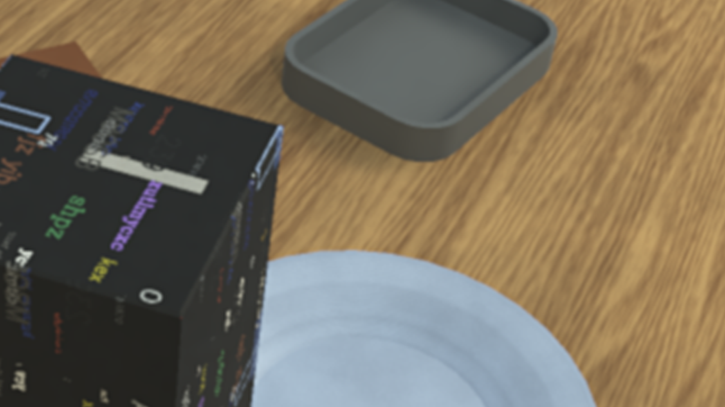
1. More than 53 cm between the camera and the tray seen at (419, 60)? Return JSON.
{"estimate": true}
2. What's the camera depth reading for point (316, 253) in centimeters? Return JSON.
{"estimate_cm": 59.9}
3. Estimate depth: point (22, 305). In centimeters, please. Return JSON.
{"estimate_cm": 30.2}
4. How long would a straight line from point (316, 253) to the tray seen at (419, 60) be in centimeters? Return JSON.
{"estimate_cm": 17.3}
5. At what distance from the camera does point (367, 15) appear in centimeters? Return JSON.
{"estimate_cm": 76.0}
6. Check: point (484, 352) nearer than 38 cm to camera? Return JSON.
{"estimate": false}
